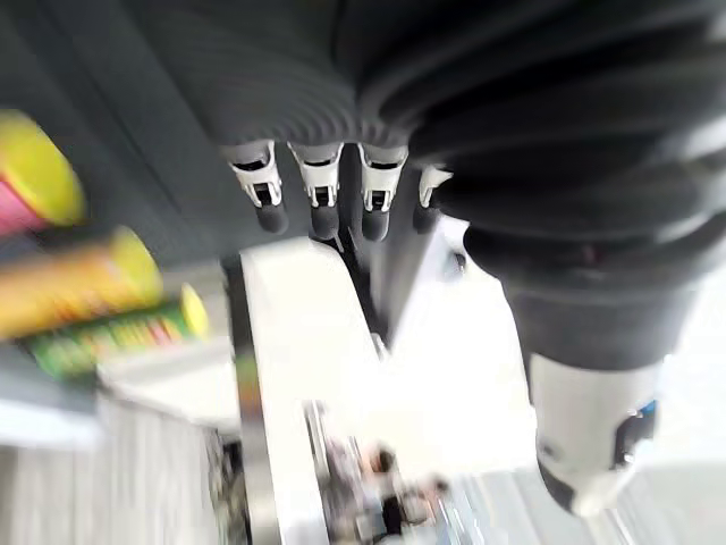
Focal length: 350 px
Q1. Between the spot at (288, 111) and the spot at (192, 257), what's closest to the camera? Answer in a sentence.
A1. Between the spot at (192, 257) and the spot at (288, 111), the nearer to the camera turns out to be the spot at (288, 111).

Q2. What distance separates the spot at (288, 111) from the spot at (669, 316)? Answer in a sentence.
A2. distance from the spot at (288, 111) to the spot at (669, 316) is roughly 8.7 cm

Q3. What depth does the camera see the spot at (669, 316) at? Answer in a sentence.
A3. The range from the camera to the spot at (669, 316) is 6.9 cm.

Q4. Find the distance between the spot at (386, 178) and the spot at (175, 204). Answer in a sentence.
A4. From the spot at (386, 178) to the spot at (175, 204) it is 46.6 cm.

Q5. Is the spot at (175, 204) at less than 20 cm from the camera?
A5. no

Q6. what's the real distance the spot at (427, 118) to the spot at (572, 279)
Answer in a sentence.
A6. The spot at (427, 118) and the spot at (572, 279) sit about 3.8 cm from each other.

